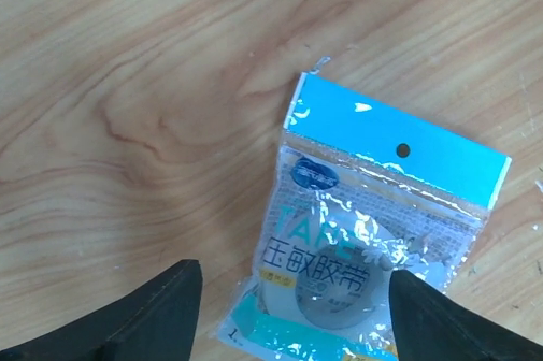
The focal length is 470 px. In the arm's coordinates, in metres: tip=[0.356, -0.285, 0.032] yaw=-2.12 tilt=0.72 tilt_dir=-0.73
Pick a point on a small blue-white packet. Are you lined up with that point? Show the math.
Small blue-white packet: pixel (383, 200)
Where the gripper would land, going straight down: (292, 271)
Offset right in the picture ≈ 0.031 m
Offset up in the picture ≈ 0.022 m
Picture right, in the arm's axes = (cos(yaw), sin(yaw)) = (cos(-2.12), sin(-2.12)) = (-0.522, -0.853)
Picture up, in the arm's axes = (-sin(yaw), cos(yaw)) = (0.853, -0.522)
Move = offset right * picture right + offset up * picture up = 0.031 * (-0.522, -0.853) + 0.022 * (0.853, -0.522) = (0.003, -0.038) m
Target = tip + move = (0.356, -0.285) + (0.003, -0.038) = (0.359, -0.323) m
Length of the move = sqrt(0.003^2 + (-0.038)^2) = 0.038 m
Lined up (within 0.02 m)? 0.038 >= 0.02, so no
